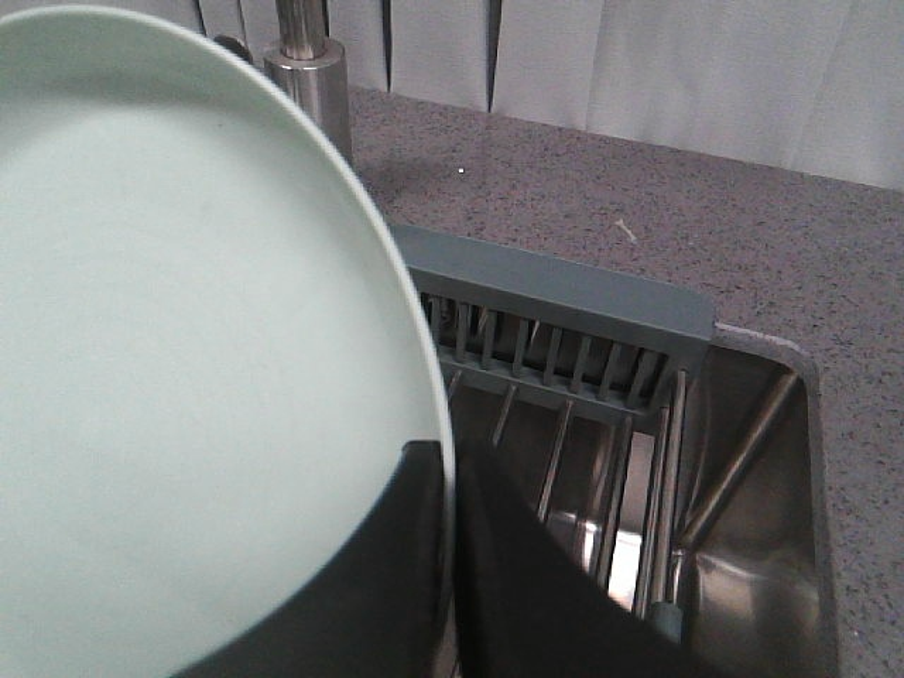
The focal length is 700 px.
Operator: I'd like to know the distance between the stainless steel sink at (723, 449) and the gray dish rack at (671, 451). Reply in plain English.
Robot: I'd say 77 millimeters.
